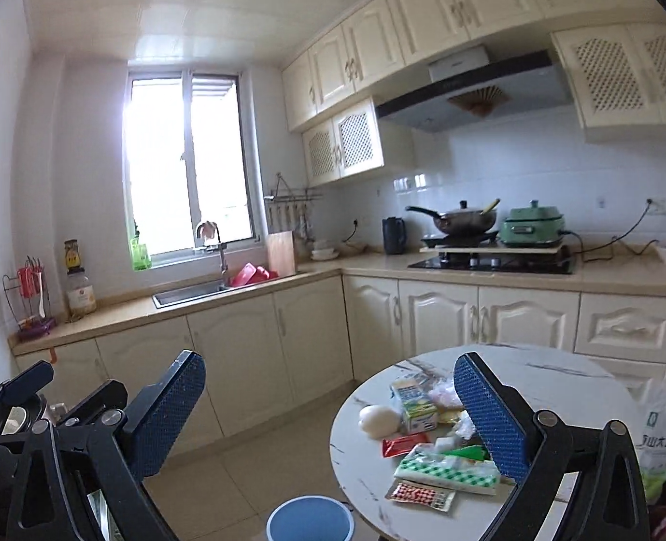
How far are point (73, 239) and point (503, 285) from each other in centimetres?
210.9

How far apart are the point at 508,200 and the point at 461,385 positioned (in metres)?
1.616

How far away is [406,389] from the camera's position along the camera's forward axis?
1.614 feet

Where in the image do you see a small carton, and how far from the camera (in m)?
(415, 403), 0.441 m

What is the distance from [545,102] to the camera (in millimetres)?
998

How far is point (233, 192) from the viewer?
2.004m

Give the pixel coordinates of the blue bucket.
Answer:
[310, 537]

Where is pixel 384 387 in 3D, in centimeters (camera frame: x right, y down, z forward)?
(10.8, 24.2, 57.9)

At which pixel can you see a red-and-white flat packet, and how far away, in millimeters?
[421,493], 288 millimeters

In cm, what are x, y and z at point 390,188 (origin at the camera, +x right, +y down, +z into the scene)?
(40.4, -57.2, 199.8)

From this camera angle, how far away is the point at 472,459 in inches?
12.28

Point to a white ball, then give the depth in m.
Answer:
(378, 419), 0.435 m

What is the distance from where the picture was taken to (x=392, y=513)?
10.61 inches

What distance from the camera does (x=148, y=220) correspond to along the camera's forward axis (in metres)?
1.632

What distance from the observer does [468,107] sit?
1188 millimetres

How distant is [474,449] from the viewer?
0.324 metres

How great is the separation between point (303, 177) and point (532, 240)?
5.565 ft

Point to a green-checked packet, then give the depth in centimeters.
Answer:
(446, 474), 30.0 centimeters

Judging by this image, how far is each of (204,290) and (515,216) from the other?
1.502 metres

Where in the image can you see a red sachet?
[403, 444]

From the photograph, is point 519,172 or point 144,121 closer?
point 519,172

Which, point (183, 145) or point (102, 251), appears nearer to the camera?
point (102, 251)
